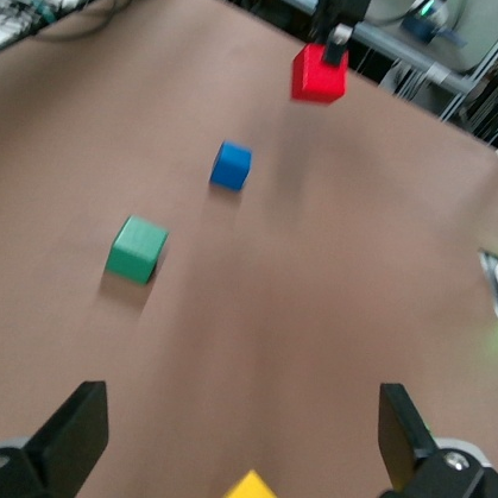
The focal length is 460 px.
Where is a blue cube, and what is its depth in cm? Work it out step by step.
Pixel: (232, 164)
Edge pixels: (224, 186), (239, 146)
Size in the image = sqrt((239 - 224)^2 + (186 - 146)^2) = 43 px
Actual size ≈ 6.8 cm
Depth = focal length * actual size / size in the image = 460 * 6.8 / 43 = 72.7 cm
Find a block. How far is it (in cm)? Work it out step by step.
Pixel: (137, 245)
Edge pixels: (124, 277), (147, 221)
Size in the image = sqrt((147 - 124)^2 + (277 - 221)^2) = 61 px
Actual size ≈ 7.1 cm
Depth = focal length * actual size / size in the image = 460 * 7.1 / 61 = 53.5 cm
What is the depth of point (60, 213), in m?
0.565
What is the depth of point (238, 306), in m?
0.583
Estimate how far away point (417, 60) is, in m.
2.057
